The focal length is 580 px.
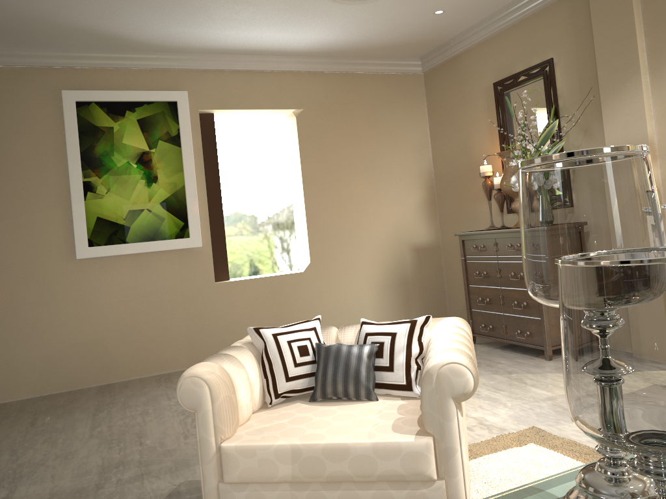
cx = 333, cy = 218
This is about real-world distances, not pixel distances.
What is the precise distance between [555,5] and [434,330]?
9.07 ft

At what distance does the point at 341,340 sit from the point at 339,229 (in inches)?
109

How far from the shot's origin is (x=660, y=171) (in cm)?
318

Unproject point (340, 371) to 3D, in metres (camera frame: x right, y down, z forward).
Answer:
(0.02, 0.48, 1.82)

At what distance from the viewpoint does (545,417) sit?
251cm

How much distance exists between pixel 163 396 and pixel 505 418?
207 cm

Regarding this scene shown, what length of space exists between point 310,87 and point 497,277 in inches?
86.0

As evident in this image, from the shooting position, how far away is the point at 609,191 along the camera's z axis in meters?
1.00

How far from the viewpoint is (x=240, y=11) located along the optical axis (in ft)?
12.1

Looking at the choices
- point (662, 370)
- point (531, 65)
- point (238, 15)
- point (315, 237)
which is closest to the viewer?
point (662, 370)

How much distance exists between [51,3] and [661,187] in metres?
3.59

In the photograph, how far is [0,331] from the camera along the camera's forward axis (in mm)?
3812

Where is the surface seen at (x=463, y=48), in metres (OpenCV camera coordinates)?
(1.05, -1.37, 4.63)

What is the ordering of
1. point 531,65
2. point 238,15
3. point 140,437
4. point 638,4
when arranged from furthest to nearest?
point 531,65 > point 238,15 > point 638,4 > point 140,437

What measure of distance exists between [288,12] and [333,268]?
6.74 feet

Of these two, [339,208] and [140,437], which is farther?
[339,208]

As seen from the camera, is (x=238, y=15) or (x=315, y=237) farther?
(x=315, y=237)

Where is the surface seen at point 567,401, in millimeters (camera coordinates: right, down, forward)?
(360, 282, 885)

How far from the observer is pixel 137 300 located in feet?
13.7

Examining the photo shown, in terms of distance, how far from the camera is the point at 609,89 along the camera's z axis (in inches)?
133

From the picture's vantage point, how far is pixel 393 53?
4947mm

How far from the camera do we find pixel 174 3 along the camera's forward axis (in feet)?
11.4

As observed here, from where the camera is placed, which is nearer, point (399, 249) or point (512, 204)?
point (512, 204)
